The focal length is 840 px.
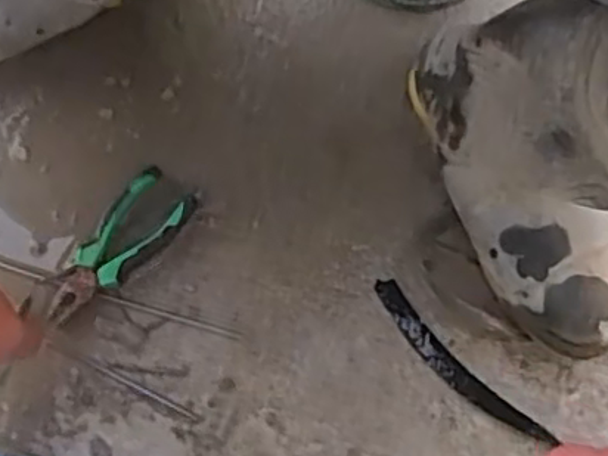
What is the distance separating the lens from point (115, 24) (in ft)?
2.566

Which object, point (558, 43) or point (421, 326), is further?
point (421, 326)

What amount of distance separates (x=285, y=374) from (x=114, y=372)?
0.472ft

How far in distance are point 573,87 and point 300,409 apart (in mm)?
342

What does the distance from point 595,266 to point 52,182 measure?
466 mm

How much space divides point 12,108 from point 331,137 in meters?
0.291

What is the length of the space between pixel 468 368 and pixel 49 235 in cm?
38.0

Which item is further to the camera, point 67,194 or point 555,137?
point 67,194

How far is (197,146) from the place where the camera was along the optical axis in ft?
2.479

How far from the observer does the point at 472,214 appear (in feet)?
2.262

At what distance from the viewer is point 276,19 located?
78.5 cm

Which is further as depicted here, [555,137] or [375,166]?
[375,166]

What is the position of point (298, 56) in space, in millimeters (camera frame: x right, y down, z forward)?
(-5, -159, 781)

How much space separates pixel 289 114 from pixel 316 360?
22.4cm

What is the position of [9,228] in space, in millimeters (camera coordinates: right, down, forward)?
(-266, 0, 749)

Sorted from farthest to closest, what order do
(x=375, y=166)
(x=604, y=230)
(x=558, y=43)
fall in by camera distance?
(x=375, y=166), (x=604, y=230), (x=558, y=43)

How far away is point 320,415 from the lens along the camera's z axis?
70.1cm

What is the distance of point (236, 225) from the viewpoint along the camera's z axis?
73.8 centimetres

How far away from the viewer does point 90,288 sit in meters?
0.711

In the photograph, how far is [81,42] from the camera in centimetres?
77.2

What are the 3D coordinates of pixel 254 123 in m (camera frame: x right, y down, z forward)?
(-0.045, -0.095, 0.759)

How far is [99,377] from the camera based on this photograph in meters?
0.703

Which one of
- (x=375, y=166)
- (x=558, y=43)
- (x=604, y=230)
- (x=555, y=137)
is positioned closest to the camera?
(x=558, y=43)
